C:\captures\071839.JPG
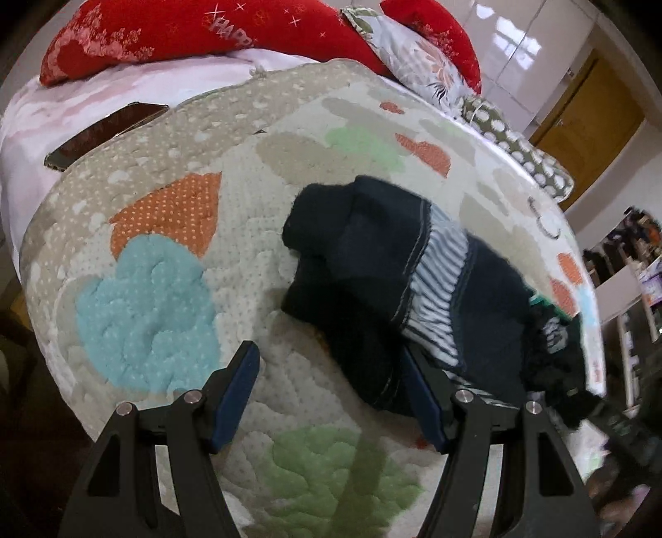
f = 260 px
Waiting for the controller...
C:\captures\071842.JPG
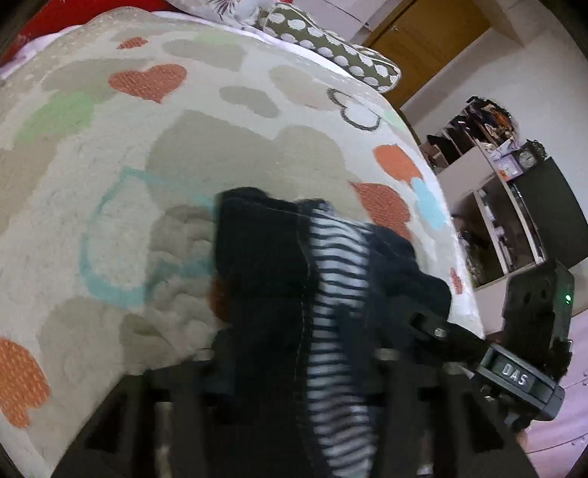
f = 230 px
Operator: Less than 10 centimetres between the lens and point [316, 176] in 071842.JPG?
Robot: no
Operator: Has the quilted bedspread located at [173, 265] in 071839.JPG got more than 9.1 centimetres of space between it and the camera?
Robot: yes
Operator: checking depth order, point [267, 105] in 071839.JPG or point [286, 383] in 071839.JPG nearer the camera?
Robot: Weighing point [267, 105] in 071839.JPG against point [286, 383] in 071839.JPG for camera distance, the nearer is point [286, 383] in 071839.JPG.
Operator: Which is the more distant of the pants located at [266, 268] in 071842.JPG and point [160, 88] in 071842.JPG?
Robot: Seen from the camera, of the pants located at [266, 268] in 071842.JPG and point [160, 88] in 071842.JPG the further one is point [160, 88] in 071842.JPG.
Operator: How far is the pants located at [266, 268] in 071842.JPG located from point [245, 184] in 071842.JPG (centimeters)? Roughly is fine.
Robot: The actual distance between the pants located at [266, 268] in 071842.JPG and point [245, 184] in 071842.JPG is close to 8 centimetres.
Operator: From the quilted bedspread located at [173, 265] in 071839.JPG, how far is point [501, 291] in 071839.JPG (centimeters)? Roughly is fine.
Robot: The estimated distance from point [501, 291] in 071839.JPG to the quilted bedspread located at [173, 265] in 071839.JPG is 21 centimetres.
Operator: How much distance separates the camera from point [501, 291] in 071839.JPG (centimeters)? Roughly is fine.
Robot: Point [501, 291] in 071839.JPG appears at a camera distance of 15 centimetres.
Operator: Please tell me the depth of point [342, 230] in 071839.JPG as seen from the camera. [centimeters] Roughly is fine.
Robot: Along the camera's viewing axis, point [342, 230] in 071839.JPG is 13 centimetres out.
